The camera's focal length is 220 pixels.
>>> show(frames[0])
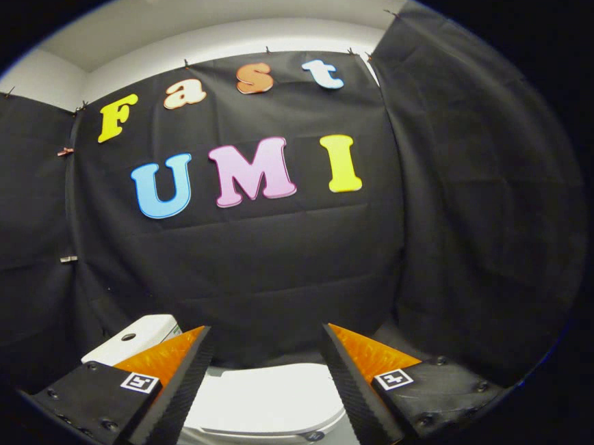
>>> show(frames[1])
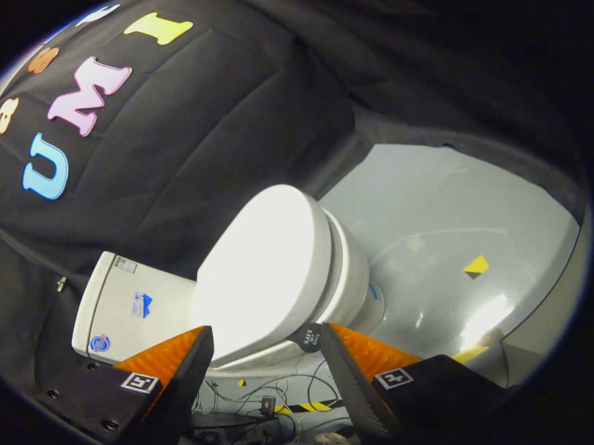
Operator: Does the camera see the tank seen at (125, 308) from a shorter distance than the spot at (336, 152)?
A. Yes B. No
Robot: A. Yes
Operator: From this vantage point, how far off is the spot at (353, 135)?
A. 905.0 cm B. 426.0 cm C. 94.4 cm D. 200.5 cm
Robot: C. 94.4 cm
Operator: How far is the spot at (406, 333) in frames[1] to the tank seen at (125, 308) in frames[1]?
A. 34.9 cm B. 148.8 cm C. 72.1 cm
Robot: C. 72.1 cm
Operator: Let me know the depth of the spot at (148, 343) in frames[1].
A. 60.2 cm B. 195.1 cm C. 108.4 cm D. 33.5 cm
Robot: D. 33.5 cm
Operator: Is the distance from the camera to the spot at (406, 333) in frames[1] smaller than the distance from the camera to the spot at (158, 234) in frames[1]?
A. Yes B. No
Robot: A. Yes
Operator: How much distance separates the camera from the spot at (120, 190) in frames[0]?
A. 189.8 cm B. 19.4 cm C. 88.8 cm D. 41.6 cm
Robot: C. 88.8 cm
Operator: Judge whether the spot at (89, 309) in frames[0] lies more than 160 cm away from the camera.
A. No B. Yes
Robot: A. No
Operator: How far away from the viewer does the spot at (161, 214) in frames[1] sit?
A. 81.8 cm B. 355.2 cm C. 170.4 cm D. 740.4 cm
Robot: A. 81.8 cm
